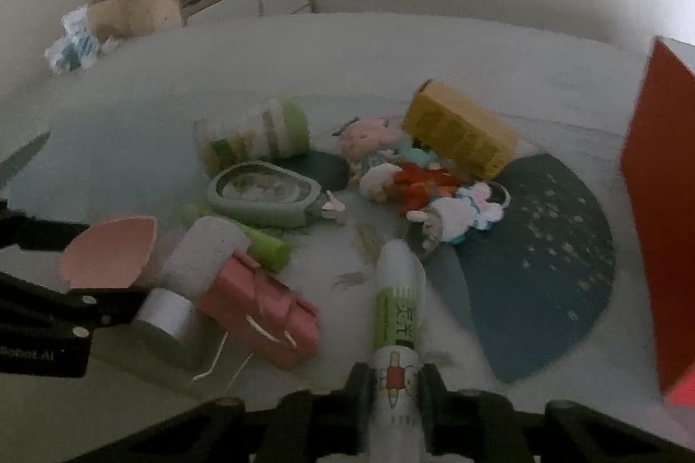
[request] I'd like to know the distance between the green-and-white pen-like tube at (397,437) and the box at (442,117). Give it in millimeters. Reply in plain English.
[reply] The direct distance between the green-and-white pen-like tube at (397,437) and the box at (442,117) works out to 186 millimeters.
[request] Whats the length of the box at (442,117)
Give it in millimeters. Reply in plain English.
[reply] The actual length of the box at (442,117) is close to 70 millimeters.
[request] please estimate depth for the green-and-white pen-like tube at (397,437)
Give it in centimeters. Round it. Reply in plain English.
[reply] From the lens, the green-and-white pen-like tube at (397,437) is about 13 centimeters away.
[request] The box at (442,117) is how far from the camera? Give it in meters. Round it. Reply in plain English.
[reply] The distance from the camera to the box at (442,117) is 0.24 meters.
